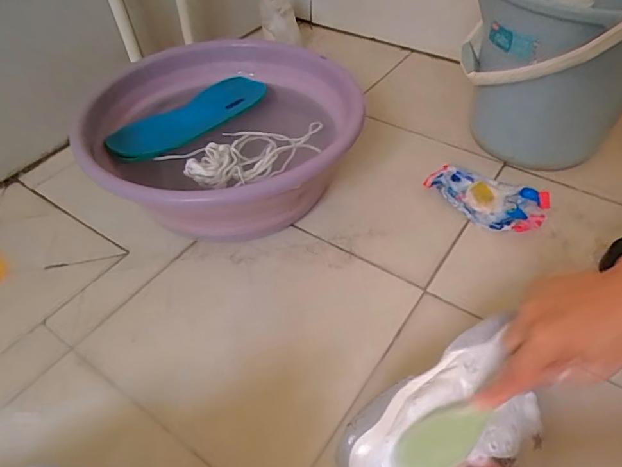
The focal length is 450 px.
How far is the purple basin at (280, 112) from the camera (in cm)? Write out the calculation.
Opposite edges: (70, 136), (358, 136)
Actual size ≈ 42.2 cm
Size in pixels = 358 − 70 = 288 px
Distance from the camera = focal length × actual size ÷ size in pixels = 450 × 42.2 ÷ 288 = 65.9 cm
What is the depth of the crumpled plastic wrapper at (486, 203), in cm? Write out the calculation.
Opposite edges: (422, 183), (545, 217)
Actual size ≈ 18.7 cm
Size in pixels = √((545 − 422)² + (217 − 183)²) = 128 px
Distance from the camera = focal length × actual size ÷ size in pixels = 450 × 18.7 ÷ 128 = 65.7 cm
